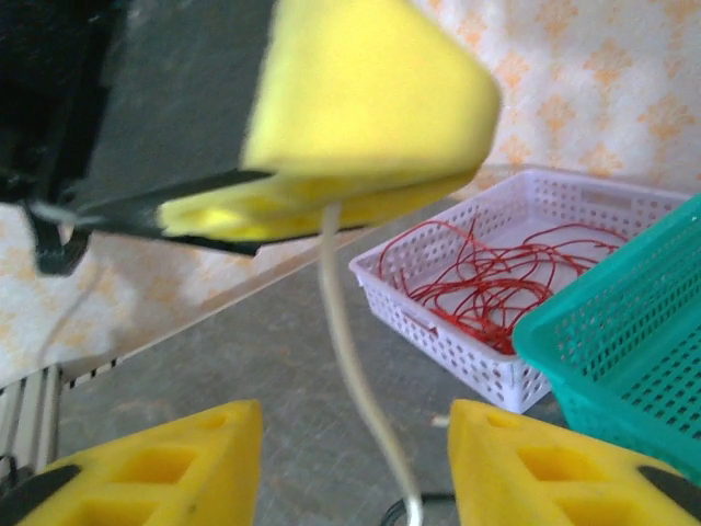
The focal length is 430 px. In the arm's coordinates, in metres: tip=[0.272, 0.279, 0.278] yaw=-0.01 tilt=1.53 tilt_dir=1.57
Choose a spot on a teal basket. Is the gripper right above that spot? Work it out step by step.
Teal basket: pixel (615, 340)
Where the gripper would land: (356, 420)
Gap right in the picture ≈ 0.189 m
Gap up in the picture ≈ 0.234 m
Picture right, in the arm's axes = (cos(yaw), sin(yaw)) = (cos(-0.01), sin(-0.01)) = (1.000, -0.010)
Picture up, in the arm's axes = (-sin(yaw), cos(yaw)) = (0.010, 1.000)
Move = gap right · picture right + gap up · picture up = 0.189 · (1.000, -0.010) + 0.234 · (0.010, 1.000) = (0.191, 0.232) m
Target = tip + move = (0.272, 0.279) + (0.191, 0.232) = (0.463, 0.511) m
Distance to move = √(0.191² + 0.232²) = 0.301 m
Lined up (within 0.02 m)? 0.301 ≥ 0.02, so no
